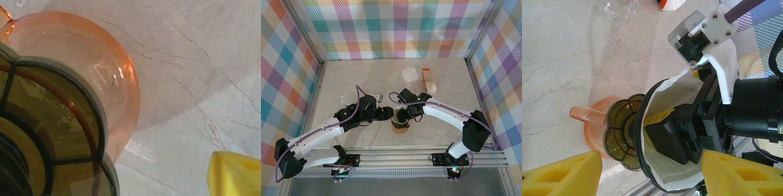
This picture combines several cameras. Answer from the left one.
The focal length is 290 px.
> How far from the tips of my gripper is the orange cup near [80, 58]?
about 9.7 cm
